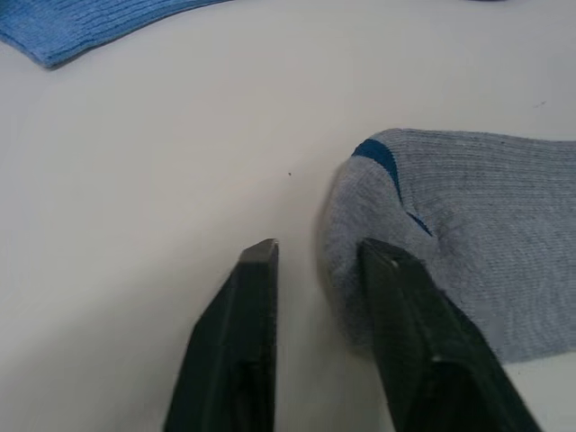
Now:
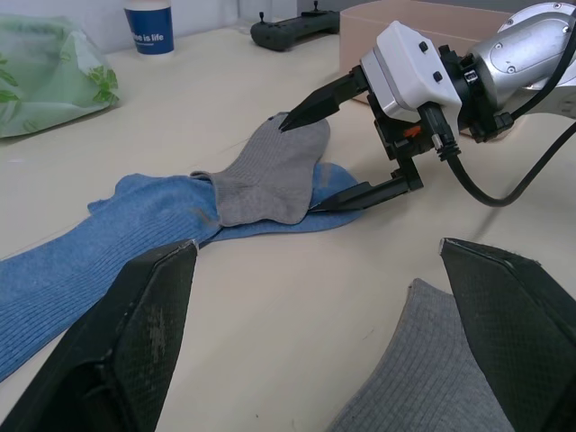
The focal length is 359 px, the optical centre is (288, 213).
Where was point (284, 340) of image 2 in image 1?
[446, 81]
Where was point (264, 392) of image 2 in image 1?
[430, 120]
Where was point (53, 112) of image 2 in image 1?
out of view
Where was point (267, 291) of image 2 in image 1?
[417, 33]
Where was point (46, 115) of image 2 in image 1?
out of view
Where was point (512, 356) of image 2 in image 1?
on the gripper
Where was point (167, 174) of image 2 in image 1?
out of view
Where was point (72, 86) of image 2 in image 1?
out of view
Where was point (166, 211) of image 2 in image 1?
out of view
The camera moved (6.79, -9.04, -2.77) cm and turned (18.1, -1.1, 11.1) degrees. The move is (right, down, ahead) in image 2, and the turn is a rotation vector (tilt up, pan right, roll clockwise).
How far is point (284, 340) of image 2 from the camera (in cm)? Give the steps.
Match in image 1: (446, 81)
Lens distortion: small
Without the rotation = (446, 81) rotated by (-18.1, 1.1, -11.1) degrees = (426, 173)
Shift in y = 173 - 340 = -167 px
Pixels from centre = 173 - 213 = -40 px
Depth = (focal length * move down - pixels from centre * move ahead) / shift = (359 * (-9.04) - (-40) * (-2.77)) / (-167) = (-3245.36 - 110.8) / (-167) = -3356.16 / (-167) = 20.1 cm
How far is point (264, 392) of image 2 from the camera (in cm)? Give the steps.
Match in image 1: (430, 120)
Lens distortion: small
Without the rotation = (430, 120) rotated by (-18.1, 1.1, -11.1) degrees = (423, 209)
Shift in y = 209 - 392 = -183 px
Pixels from centre = 209 - 213 = -4 px
Depth = (focal length * move down - pixels from centre * move ahead) / shift = (359 * (-9.04) - (-4) * (-2.77)) / (-183) = (-3245.36 - 11.08) / (-183) = -3256.44 / (-183) = 17.8 cm
